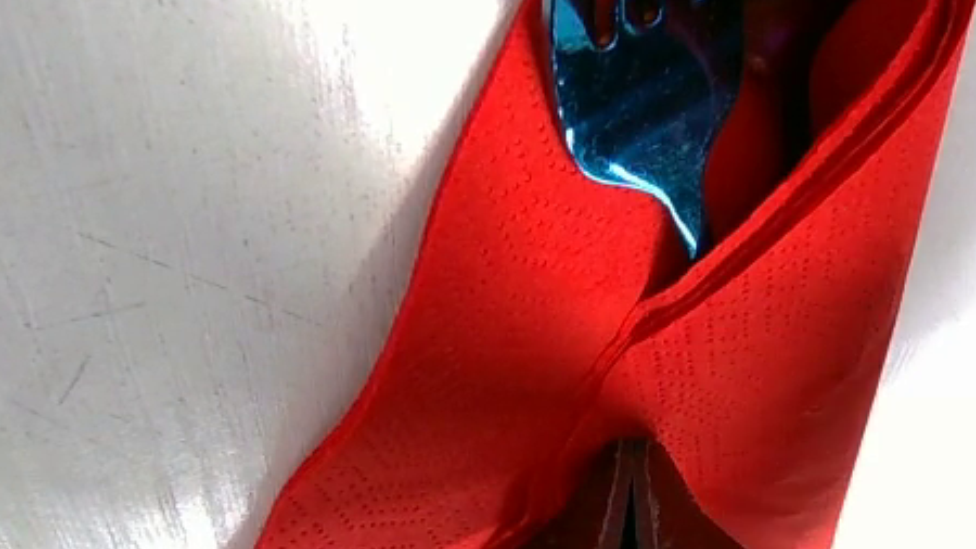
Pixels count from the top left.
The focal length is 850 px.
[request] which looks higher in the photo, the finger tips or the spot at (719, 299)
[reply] The spot at (719, 299).
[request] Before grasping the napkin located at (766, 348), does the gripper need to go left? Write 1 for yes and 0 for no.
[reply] 0
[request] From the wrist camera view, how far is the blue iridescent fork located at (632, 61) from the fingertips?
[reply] 7.6 cm.
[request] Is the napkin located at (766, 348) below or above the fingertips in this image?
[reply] Above.
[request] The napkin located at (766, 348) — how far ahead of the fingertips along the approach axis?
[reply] 1.0 cm.
